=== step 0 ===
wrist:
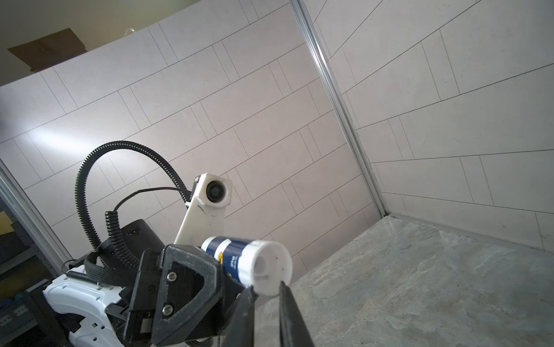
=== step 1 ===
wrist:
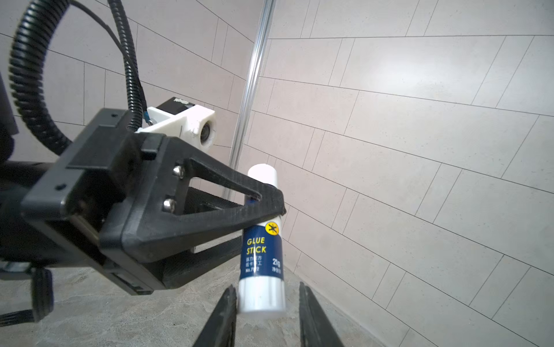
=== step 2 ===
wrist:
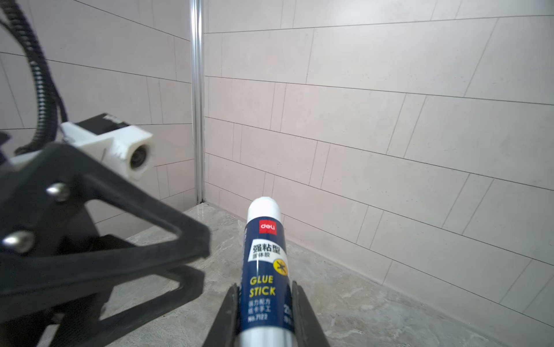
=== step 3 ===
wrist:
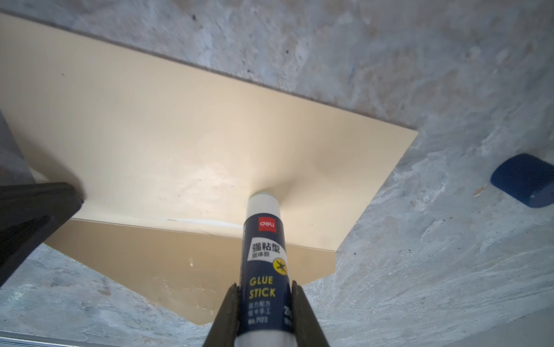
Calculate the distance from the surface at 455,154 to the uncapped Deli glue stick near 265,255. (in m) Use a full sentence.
Measured point to point, the surface at 455,154 and the uncapped Deli glue stick near 265,255 are 0.140 metres apart.
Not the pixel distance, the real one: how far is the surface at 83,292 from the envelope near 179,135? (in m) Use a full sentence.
The envelope near 179,135 lies at a distance from the surface at 83,292 of about 0.198 metres.
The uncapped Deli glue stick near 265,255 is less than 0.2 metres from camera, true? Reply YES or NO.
YES.
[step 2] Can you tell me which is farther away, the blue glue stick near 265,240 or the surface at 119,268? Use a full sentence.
Comparing the surface at 119,268 and the blue glue stick near 265,240, the more distant object is the blue glue stick near 265,240.
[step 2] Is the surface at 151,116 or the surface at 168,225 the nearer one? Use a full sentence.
From the camera's viewpoint, the closer of the surface at 151,116 and the surface at 168,225 is the surface at 168,225.
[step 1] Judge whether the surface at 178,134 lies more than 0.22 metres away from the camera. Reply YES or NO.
NO.
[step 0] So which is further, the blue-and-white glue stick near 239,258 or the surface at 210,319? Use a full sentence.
Comparing how far the blue-and-white glue stick near 239,258 and the surface at 210,319 are from the camera, the farther is the surface at 210,319.
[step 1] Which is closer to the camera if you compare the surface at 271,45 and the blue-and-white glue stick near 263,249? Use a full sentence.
In the depth comparison of the surface at 271,45 and the blue-and-white glue stick near 263,249, the closer one is the blue-and-white glue stick near 263,249.
